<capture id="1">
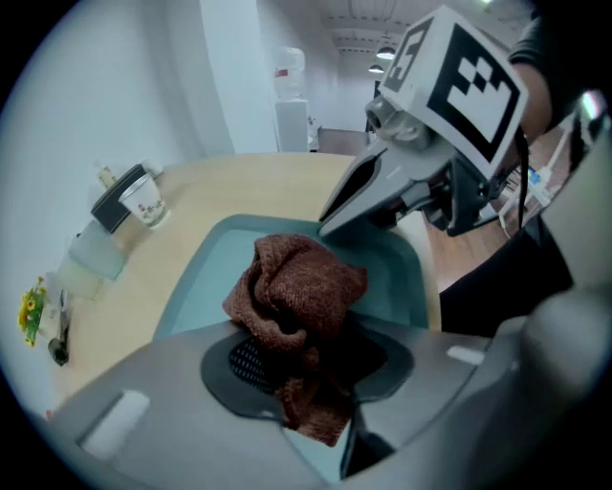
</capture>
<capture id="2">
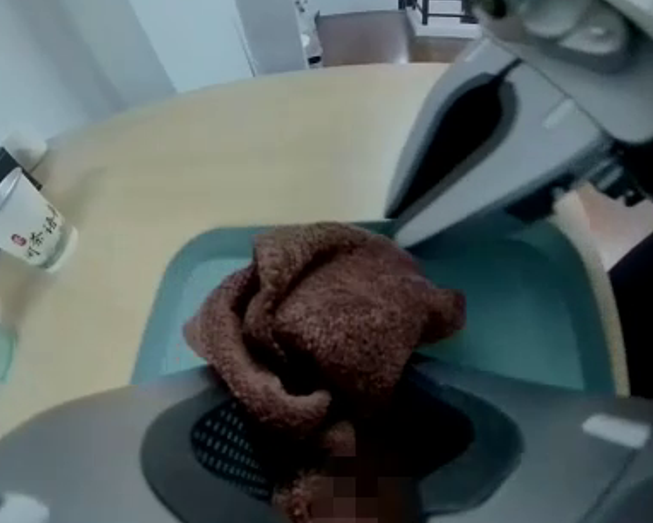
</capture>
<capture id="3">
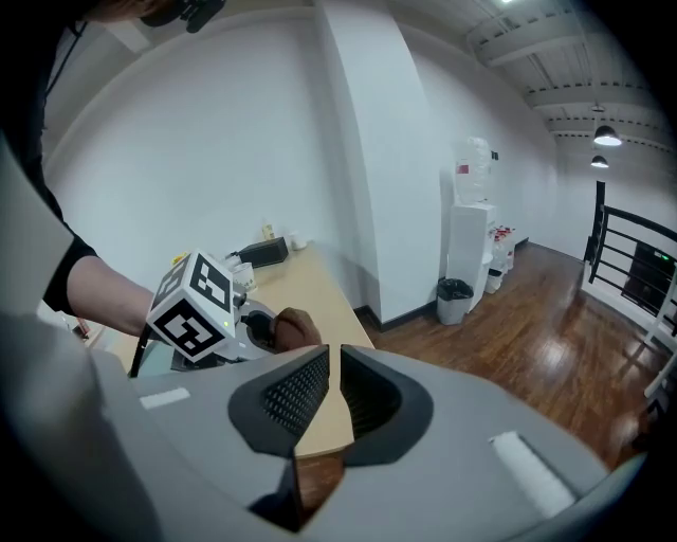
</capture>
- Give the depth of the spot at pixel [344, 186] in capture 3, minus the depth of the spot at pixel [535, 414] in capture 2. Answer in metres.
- 0.925 m.
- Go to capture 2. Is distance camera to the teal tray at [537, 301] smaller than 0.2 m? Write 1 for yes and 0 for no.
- 1
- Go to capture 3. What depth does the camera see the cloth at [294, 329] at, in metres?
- ~0.207 m.
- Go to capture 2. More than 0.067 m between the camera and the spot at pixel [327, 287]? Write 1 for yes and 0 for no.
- 1
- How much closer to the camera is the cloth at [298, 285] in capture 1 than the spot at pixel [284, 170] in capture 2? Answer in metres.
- 0.113 m.
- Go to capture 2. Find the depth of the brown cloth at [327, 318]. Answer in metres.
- ~0.080 m.
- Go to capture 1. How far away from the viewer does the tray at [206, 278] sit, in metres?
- ~0.141 m.
